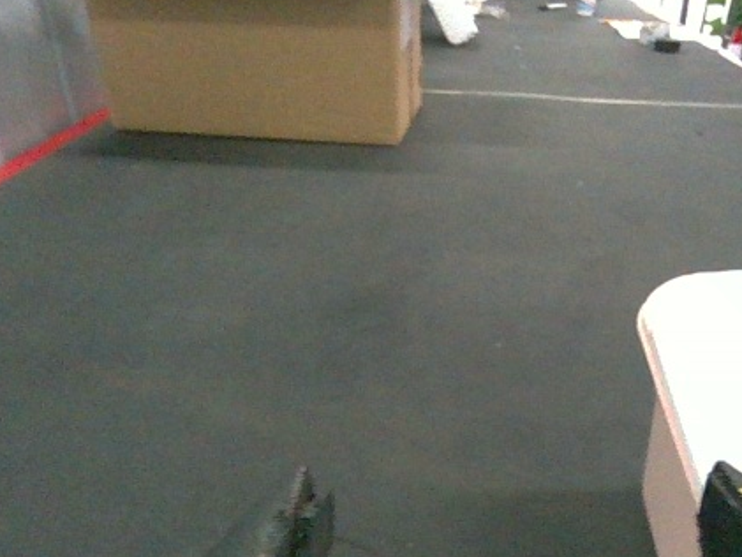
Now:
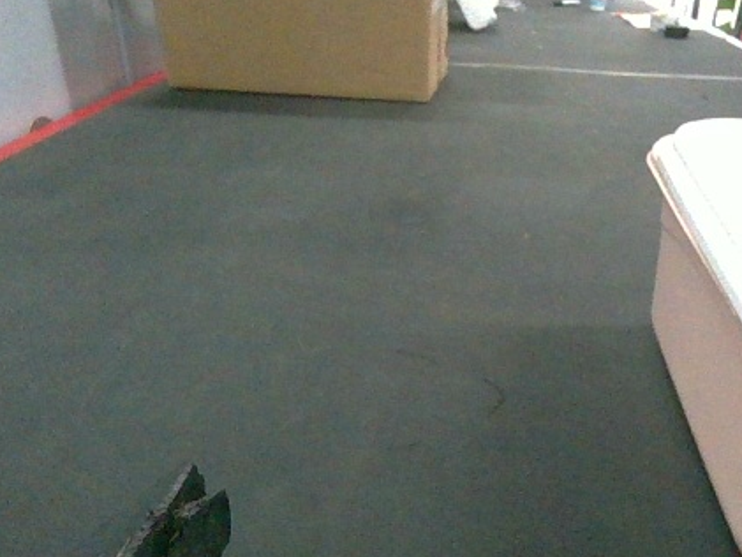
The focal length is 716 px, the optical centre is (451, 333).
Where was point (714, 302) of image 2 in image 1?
out of view
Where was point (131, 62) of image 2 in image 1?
[74, 100]
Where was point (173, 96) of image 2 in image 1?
[118, 141]
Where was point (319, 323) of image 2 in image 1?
[245, 492]
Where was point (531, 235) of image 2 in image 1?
[504, 342]
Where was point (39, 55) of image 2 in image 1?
out of view
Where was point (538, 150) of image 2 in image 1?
[516, 213]
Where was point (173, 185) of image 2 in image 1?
[99, 273]
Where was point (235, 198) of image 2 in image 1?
[168, 291]
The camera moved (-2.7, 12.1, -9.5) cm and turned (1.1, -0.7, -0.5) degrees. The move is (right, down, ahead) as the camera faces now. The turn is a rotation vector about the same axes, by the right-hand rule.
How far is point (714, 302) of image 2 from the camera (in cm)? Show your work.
In image 1: out of view, so can't triangulate
Depth ≈ 37.2 cm
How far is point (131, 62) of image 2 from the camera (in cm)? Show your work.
In image 1: (74, 100)
Lens distortion: small
With the camera's turn undone = (74, 100) rotated by (-1.1, 0.7, 0.5) degrees = (89, 113)
Shift in y = 113 - 62 = 51 px
Pixels from centre = 113 - 333 = -220 px
Depth = (focal length × move down - pixels from centre × move ahead) / shift = (716 × 12.1 - (-220) × (-9.5)) / 51 = (8663.6 - 2090) / 51 = 6573.6 / 51 = 128.9 cm
